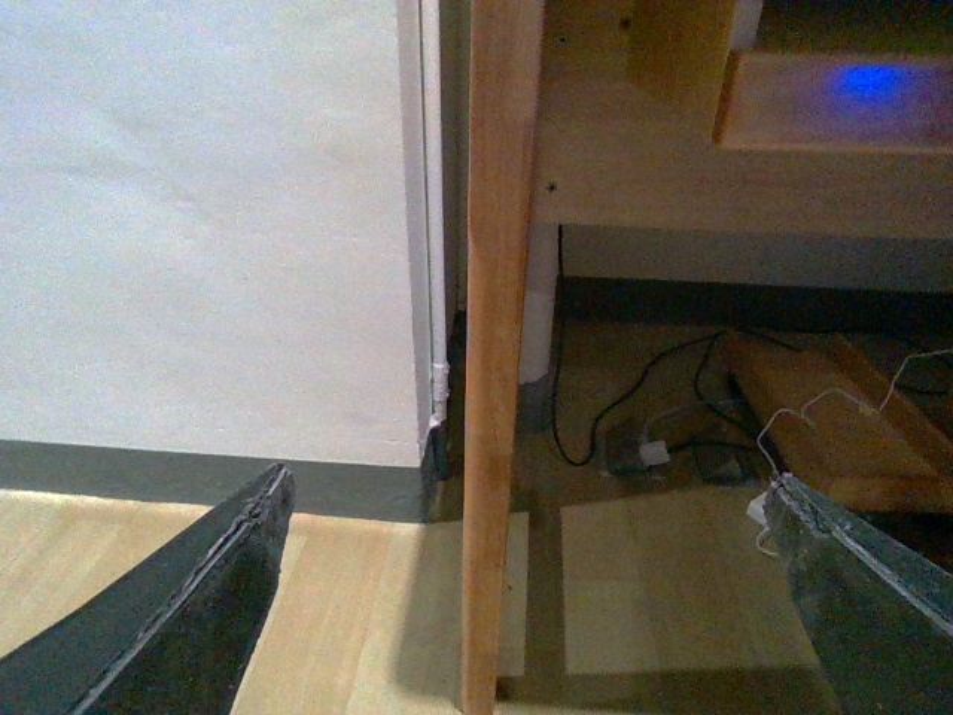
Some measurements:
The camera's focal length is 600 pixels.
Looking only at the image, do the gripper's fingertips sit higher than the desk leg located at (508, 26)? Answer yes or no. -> no
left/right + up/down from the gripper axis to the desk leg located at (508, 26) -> right by 0.8 centimetres and up by 6.9 centimetres
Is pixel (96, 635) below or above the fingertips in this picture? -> below
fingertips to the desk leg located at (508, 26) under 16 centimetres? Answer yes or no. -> no
